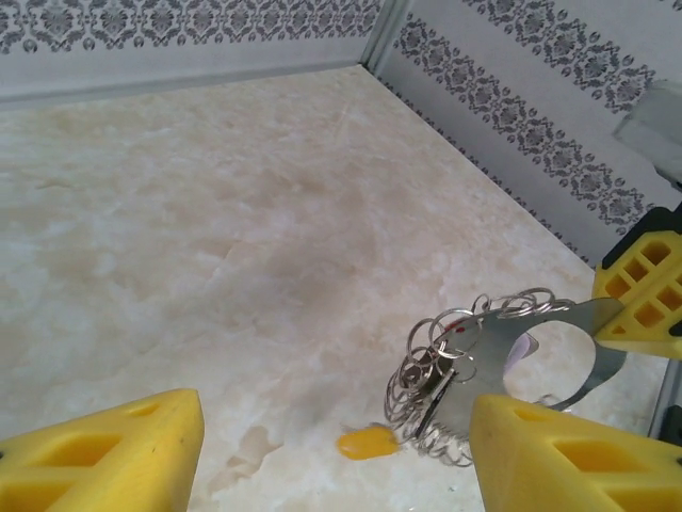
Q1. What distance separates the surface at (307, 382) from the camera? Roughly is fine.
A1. Roughly 37 cm from the viewpoint.

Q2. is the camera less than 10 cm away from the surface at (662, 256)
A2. no

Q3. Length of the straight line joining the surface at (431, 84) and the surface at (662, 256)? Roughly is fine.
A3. Close to 71 cm.

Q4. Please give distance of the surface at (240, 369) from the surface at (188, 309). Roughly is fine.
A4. Roughly 7 cm in a straight line.

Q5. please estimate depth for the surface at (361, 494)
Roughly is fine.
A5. The surface at (361, 494) sits about 33 cm away.

